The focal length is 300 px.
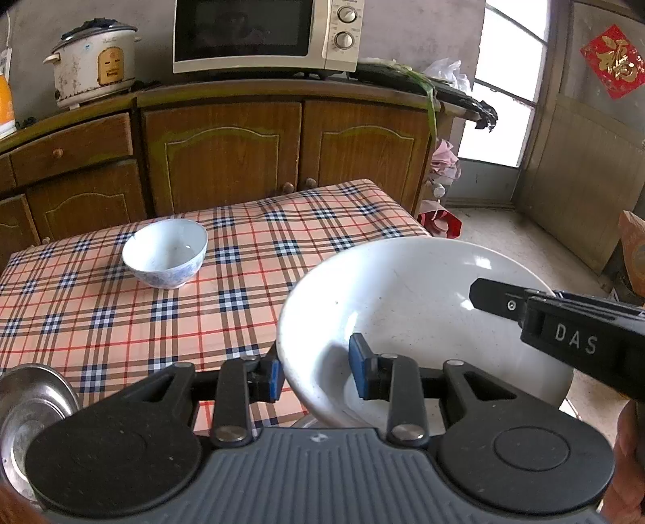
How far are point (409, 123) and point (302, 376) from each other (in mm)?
780

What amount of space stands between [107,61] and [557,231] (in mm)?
2509

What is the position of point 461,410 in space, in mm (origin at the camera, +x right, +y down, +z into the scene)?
(37, 36, 67)

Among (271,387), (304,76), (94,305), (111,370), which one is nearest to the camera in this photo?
(271,387)

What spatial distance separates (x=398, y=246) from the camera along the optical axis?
19.1 cm

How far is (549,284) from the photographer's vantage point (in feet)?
4.167

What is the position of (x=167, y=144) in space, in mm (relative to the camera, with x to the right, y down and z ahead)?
(-349, -299, 574)

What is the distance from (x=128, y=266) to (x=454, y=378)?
39.0 cm

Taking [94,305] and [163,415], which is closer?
[163,415]

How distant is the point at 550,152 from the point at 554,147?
0.048m

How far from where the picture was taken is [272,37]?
54.2cm

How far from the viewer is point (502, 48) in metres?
1.188

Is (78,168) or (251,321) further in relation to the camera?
(78,168)

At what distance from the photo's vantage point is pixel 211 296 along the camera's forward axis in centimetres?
40.3

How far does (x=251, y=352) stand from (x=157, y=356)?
0.388ft

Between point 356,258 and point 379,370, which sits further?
point 356,258

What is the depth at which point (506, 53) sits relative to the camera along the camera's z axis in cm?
120.6

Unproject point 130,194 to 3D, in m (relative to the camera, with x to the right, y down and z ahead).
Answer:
(-0.473, -0.201, 0.623)

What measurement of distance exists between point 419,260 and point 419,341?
0.173ft

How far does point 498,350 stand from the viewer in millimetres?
160

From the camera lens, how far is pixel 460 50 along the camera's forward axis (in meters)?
1.005

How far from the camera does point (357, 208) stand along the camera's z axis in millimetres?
634

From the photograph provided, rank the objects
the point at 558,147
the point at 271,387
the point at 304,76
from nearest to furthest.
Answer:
the point at 271,387, the point at 304,76, the point at 558,147
